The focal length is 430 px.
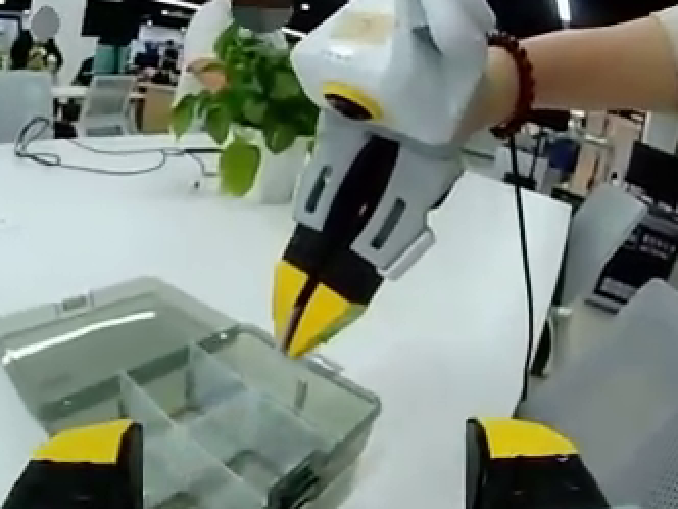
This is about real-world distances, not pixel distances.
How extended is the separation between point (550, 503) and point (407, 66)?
5.60 inches

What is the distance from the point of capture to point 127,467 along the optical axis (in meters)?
0.075

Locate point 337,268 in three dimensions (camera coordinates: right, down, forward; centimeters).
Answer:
(0.0, 0.7, 21.4)

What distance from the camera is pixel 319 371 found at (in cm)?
27.1

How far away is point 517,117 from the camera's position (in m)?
0.215

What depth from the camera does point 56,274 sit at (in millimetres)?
371

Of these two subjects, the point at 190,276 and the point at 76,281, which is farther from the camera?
the point at 190,276

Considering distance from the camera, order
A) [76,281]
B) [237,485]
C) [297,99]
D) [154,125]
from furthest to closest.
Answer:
[154,125]
[297,99]
[76,281]
[237,485]

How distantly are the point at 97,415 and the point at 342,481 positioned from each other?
150mm

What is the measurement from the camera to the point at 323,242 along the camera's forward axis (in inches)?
8.69

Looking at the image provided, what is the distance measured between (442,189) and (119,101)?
10.190 feet

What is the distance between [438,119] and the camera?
0.164 meters

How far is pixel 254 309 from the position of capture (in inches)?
16.20

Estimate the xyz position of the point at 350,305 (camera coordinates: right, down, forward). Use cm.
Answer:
(0.6, 2.5, 20.9)

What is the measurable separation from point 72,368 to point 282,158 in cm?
56.2

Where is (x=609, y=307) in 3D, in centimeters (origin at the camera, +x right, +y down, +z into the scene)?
(199.1, 40.4, 269.6)

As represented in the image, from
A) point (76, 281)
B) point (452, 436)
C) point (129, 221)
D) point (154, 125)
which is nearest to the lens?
point (452, 436)

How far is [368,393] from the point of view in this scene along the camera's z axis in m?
0.252

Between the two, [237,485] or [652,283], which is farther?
[652,283]

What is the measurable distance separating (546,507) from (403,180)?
0.161 m

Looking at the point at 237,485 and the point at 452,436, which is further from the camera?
the point at 452,436

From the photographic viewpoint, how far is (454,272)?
616 mm

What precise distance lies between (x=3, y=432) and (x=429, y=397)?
31.4 centimetres
